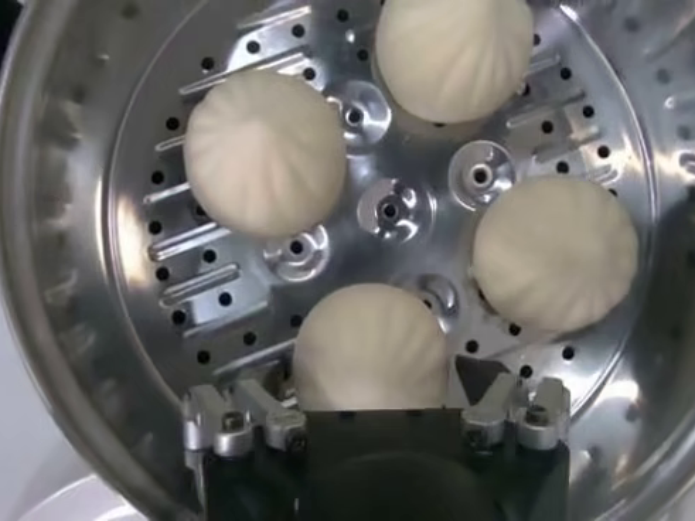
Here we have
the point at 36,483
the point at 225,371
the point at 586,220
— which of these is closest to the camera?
the point at 586,220

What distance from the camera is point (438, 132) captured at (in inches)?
9.54

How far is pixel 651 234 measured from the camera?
235 mm

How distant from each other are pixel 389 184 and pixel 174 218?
11.0 cm

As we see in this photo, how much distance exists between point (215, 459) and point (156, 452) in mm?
96

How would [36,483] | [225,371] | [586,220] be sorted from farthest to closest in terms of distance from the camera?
[36,483] > [225,371] > [586,220]

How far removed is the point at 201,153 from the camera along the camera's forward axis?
0.202 metres

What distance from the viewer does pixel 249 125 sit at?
0.648 ft

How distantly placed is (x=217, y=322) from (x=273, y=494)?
0.131 metres

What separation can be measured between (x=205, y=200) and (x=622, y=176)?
208 mm

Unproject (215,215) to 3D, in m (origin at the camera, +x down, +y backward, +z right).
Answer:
(-0.020, -0.213, -0.059)

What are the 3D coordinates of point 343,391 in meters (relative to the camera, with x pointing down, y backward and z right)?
(0.063, -0.223, -0.002)

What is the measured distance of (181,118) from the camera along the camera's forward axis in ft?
0.782

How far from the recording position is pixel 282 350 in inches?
9.32

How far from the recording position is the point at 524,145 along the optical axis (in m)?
0.240

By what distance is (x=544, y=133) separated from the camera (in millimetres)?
241

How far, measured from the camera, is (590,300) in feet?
0.667

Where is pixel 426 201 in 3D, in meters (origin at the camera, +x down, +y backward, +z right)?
(-0.030, -0.241, 0.041)

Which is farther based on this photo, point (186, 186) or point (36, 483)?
point (36, 483)

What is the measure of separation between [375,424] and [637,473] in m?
0.108

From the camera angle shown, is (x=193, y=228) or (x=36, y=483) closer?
(x=193, y=228)

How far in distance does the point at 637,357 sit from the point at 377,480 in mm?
178

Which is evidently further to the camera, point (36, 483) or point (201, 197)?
point (36, 483)
